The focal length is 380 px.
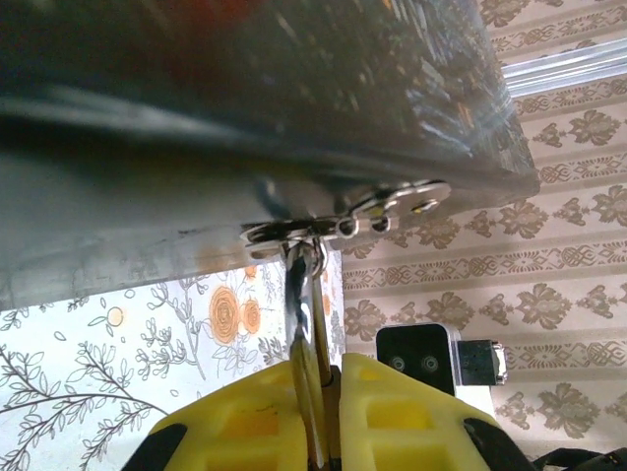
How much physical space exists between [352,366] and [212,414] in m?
0.032

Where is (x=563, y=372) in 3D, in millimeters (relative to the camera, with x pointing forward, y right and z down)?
(525, 349, 192)

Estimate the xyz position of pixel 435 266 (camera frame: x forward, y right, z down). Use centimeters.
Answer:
(63.1, 20.2, 5.1)

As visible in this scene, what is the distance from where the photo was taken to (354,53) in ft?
0.198

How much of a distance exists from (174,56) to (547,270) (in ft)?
2.146

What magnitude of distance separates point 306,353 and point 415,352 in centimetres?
14.6

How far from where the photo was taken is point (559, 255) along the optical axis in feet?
1.891

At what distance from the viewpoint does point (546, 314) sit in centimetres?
55.5

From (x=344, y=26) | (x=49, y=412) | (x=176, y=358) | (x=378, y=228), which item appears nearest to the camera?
(x=344, y=26)

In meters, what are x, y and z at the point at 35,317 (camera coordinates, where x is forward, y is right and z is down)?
(0.142, -0.103, 0.030)

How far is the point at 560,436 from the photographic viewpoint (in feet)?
1.651

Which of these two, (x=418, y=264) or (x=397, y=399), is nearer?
(x=397, y=399)

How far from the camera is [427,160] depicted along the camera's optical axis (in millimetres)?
71

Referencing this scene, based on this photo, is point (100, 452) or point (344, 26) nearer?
point (344, 26)

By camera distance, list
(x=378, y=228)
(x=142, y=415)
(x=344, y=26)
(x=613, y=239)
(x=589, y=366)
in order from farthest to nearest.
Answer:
(x=613, y=239) > (x=589, y=366) > (x=142, y=415) > (x=378, y=228) > (x=344, y=26)

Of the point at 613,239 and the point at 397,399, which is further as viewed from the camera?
the point at 613,239

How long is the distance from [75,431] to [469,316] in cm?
55.4

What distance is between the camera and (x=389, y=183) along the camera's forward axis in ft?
0.222

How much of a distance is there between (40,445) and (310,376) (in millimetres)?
128

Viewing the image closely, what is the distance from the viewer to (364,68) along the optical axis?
62mm

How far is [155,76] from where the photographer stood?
39mm

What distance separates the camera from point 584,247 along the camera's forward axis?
0.569 m

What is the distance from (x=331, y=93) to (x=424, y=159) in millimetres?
25
